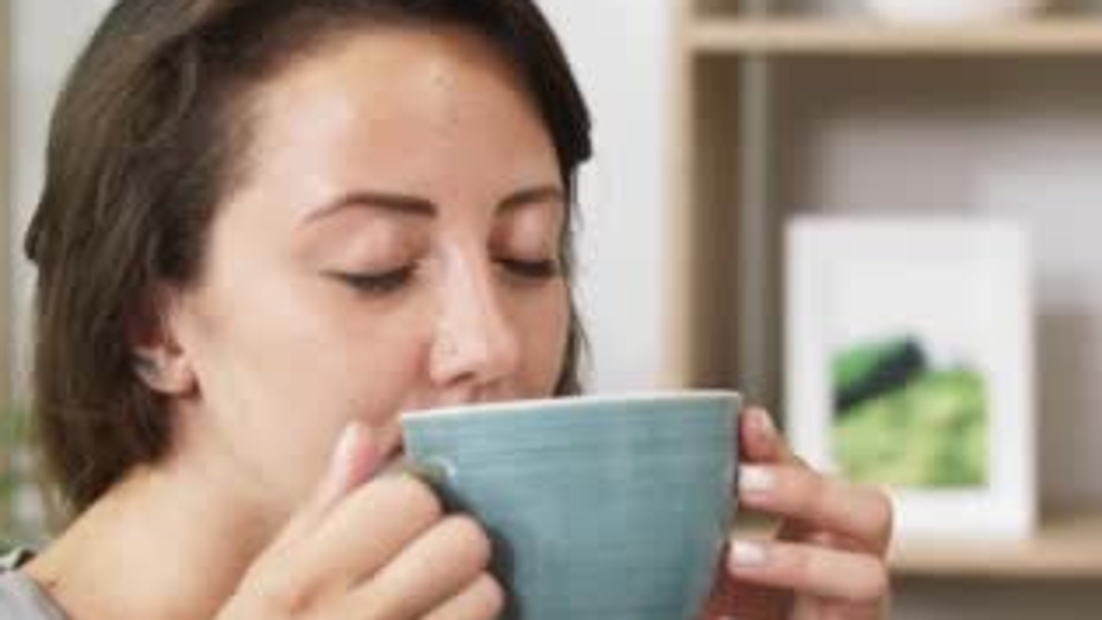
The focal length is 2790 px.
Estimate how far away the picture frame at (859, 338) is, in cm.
252.0
